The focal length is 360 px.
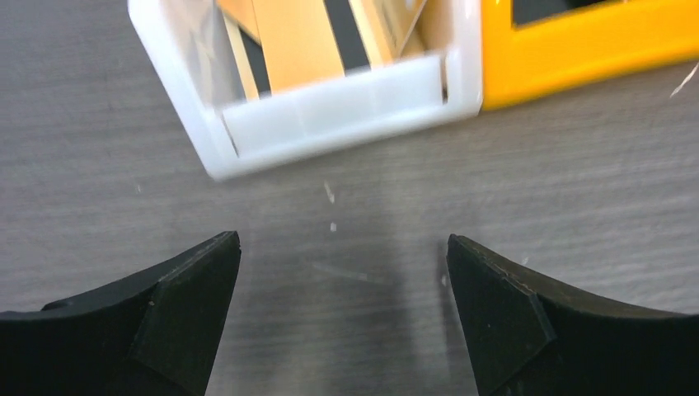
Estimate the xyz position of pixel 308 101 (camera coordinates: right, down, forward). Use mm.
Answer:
(-16, -39, 144)

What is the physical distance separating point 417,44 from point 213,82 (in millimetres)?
92

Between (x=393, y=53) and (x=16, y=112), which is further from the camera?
(x=16, y=112)

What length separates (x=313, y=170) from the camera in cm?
18.0

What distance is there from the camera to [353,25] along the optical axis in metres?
0.172

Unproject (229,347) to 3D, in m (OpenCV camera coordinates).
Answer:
(-0.053, 0.066, 0.158)

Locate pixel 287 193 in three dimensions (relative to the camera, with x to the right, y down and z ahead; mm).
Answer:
(-31, -3, 178)

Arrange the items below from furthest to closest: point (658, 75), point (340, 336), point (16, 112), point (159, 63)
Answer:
point (16, 112) → point (658, 75) → point (340, 336) → point (159, 63)

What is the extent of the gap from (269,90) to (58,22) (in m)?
0.175

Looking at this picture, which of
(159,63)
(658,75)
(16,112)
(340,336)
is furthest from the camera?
(16,112)

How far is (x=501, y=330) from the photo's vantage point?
9.9 centimetres

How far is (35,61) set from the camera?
22.2 cm

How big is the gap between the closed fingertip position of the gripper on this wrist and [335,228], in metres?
0.021

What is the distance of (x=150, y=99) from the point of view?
0.203m

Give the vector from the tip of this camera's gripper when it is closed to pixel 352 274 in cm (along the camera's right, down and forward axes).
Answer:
(0.4, 1.6, 1.3)

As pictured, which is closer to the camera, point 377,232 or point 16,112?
point 377,232

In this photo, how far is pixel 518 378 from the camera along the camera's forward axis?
0.089 m

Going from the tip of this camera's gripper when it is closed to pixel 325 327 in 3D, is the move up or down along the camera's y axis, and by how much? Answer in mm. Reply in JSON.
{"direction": "down", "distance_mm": 38}

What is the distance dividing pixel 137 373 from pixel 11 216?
176 millimetres

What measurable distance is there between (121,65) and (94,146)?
5.4 cm

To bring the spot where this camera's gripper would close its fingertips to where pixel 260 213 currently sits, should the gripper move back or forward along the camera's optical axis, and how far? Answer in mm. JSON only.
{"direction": "forward", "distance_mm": 27}

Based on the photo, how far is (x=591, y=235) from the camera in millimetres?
158

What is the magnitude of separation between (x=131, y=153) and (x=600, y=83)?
25.1cm

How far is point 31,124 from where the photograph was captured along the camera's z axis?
20.6 centimetres

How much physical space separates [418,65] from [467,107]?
0.028 meters

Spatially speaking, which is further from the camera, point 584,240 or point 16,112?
point 16,112

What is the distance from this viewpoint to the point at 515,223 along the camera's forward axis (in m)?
0.162
